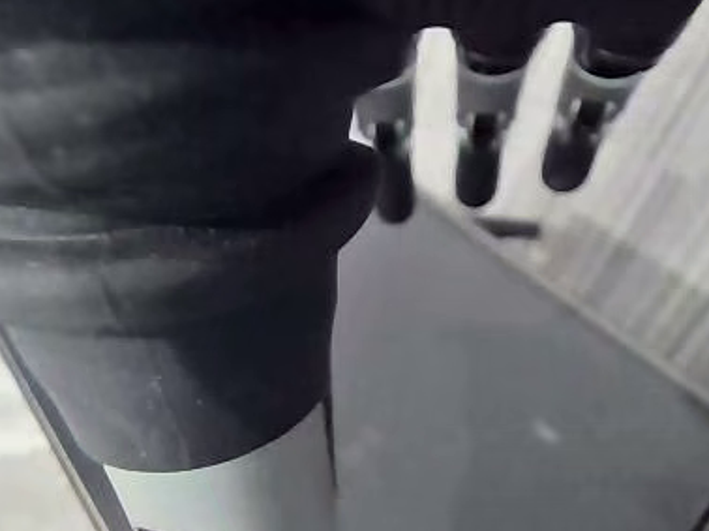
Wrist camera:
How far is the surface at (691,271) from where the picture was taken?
61.1 cm
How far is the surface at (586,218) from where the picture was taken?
69.5 cm
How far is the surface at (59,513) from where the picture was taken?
20.4 cm
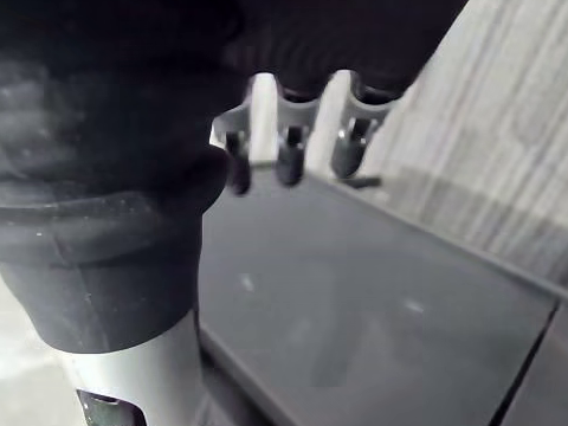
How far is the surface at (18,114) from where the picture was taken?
4.1 cm
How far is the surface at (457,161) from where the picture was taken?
65.9 cm
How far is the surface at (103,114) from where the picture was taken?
4.4 cm
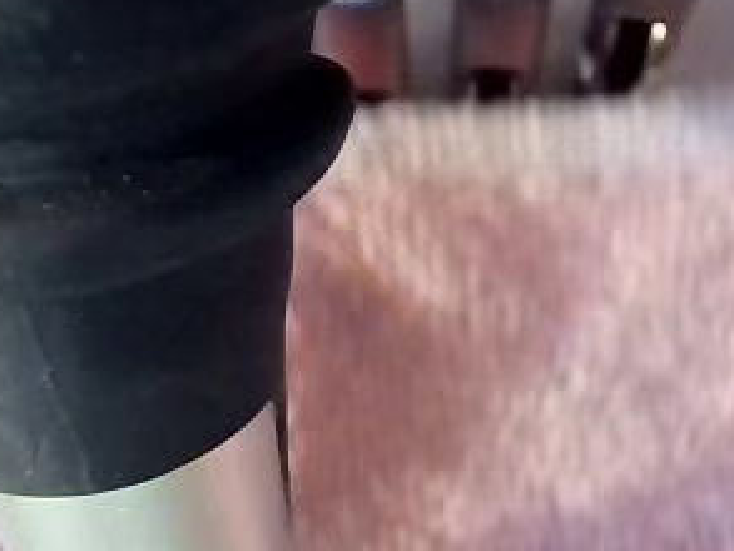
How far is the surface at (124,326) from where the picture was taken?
5.8 cm
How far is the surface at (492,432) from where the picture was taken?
10.2 cm
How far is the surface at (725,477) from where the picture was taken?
10.4 cm
